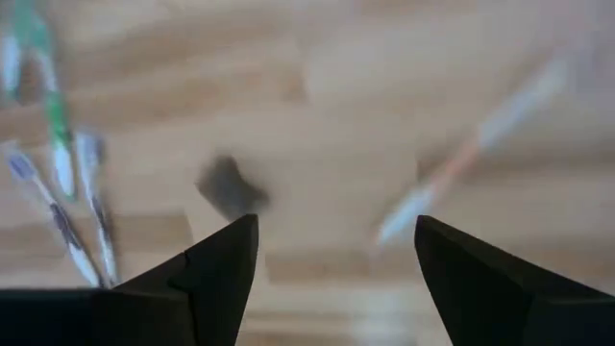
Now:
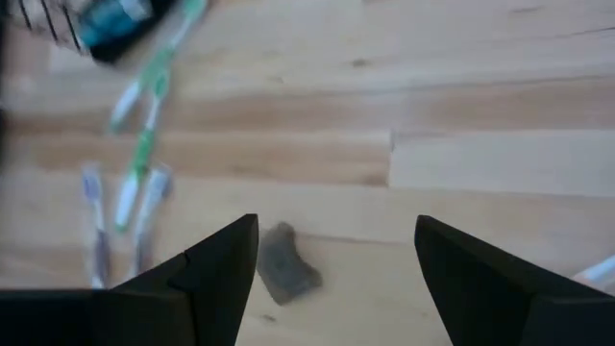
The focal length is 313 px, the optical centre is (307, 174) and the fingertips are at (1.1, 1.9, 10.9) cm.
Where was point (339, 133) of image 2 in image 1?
[251, 52]
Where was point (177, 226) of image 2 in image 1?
[125, 182]
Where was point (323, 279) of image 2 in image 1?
[269, 196]
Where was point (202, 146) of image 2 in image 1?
[117, 98]
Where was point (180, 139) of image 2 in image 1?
[91, 95]
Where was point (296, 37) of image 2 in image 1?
out of view
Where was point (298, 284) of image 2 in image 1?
[249, 205]
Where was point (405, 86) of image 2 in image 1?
out of view
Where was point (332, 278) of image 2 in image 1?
[278, 192]
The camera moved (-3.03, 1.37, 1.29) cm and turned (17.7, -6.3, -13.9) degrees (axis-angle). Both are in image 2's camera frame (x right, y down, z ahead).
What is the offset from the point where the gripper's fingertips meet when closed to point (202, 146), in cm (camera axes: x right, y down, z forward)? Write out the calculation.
In image 1: (117, 98)
Lens distortion: small
Without the rotation = (117, 98) rotated by (-17.7, 6.3, 13.9) degrees = (178, 162)
Shift in x = 178 - 202 = -24 px
Pixels from centre = 178 - 307 = -129 px
Depth = (focal length * move right - pixels from centre * move ahead) / shift = (313 * (-3.03) - (-129) * 1.29) / (-24) = (-948.39 - (-166.41)) / (-24) = -781.98 / (-24) = 32.6 cm
Right of the camera = (x - centre x) * depth / focal length = (202 - 307) * 32.6 / 313 = -10.9 cm
Down from the camera = (y - centre y) * depth / focal length = (146 - 174) * 32.6 / 313 = -2.9 cm
Offset = (right, down, depth) - fingertips = (-10.9, -2.9, 32.6) - (1.1, 1.9, 10.9) = (-12.0, -4.8, 21.7) cm
Between the fingers? no
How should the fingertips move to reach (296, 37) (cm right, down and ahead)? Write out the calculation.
In image 1: out of view, so can't triangulate
Depth by eye ~ 28.7 cm
Right of the camera = (x - centre x) * depth / focal length = (296 - 307) * 28.7 / 313 = -1.0 cm
Down from the camera = (y - centre y) * depth / focal length = (37 - 174) * 28.7 / 313 = -12.6 cm
Offset = (right, down, depth) - fingertips = (-1.0, -12.6, 28.7) - (1.1, 1.9, 10.9) = (-2.1, -14.5, 17.8) cm
Between the fingers? no
